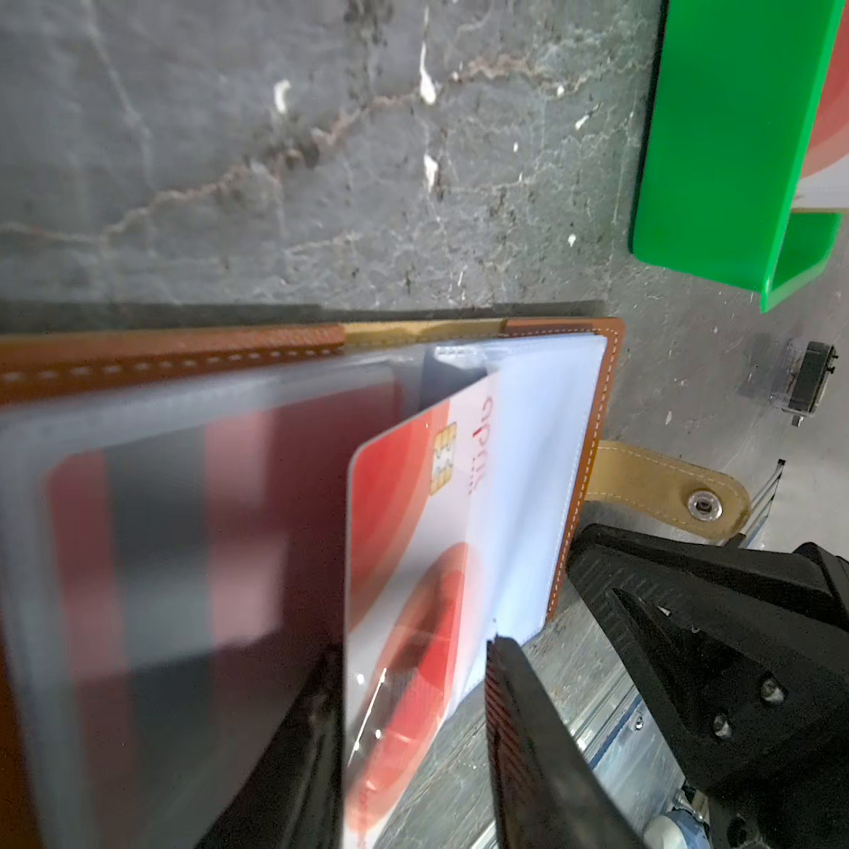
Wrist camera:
* **the green tray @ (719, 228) L/R of the fingertips:** right
* **wrist frame vert delta from the tool axis to the green tray:** 70 millimeters up
* **forward distance from the gripper tips along the gripper's pointing direction to the green tray:** 68 millimeters
